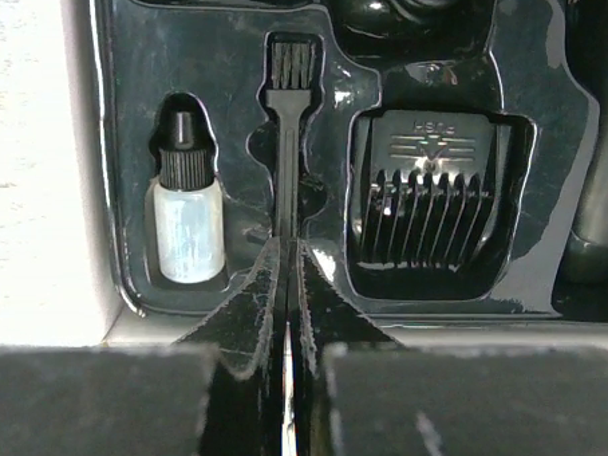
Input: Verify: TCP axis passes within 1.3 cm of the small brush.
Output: No.
